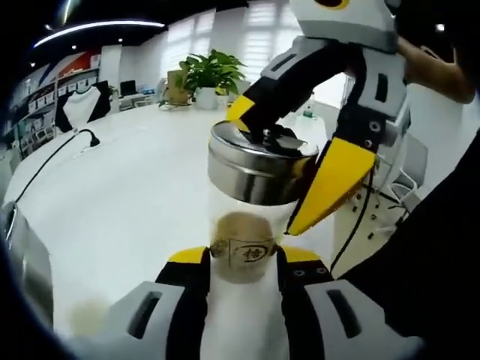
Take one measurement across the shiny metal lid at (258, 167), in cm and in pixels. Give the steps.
Actual size: about 4.5 cm
Edges: (208, 155), (304, 178)
Size in the image = sqrt((304 - 208)^2 + (178 - 155)^2) = 99 px
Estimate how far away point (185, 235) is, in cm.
15.2
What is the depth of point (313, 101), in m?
0.924
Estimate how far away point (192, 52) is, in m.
2.292
